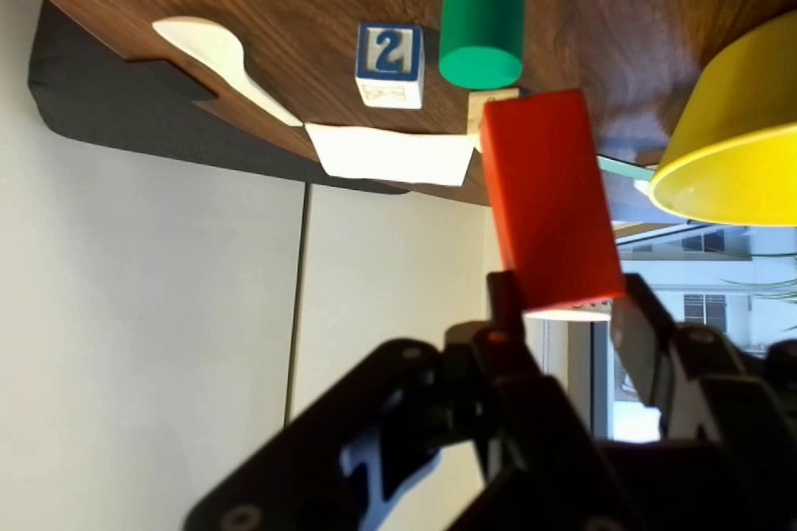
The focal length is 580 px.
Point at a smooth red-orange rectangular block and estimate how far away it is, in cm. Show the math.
Position in the image: (540, 164)
Opposite edges: (526, 98), (569, 304)
Apparent size = sqrt((569 - 526)**2 + (304 - 98)**2) = 210 px
Physical size ~ 5.9 cm
Distance = focal length * physical size / apparent size = 580 * 5.9 / 210 = 16.3 cm
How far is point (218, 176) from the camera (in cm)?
161.5
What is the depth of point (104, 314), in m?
1.451
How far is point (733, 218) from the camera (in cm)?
35.5
